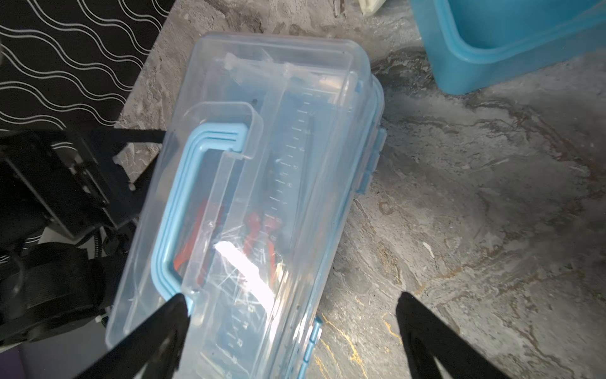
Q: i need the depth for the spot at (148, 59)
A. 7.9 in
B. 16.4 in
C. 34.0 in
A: B
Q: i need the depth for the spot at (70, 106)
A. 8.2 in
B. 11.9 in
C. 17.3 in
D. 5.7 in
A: C
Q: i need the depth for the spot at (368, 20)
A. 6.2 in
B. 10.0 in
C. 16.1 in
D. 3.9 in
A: B
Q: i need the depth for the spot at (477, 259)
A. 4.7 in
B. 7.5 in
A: B
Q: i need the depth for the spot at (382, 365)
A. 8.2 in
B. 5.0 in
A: A
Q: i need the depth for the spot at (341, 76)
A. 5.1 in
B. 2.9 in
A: A
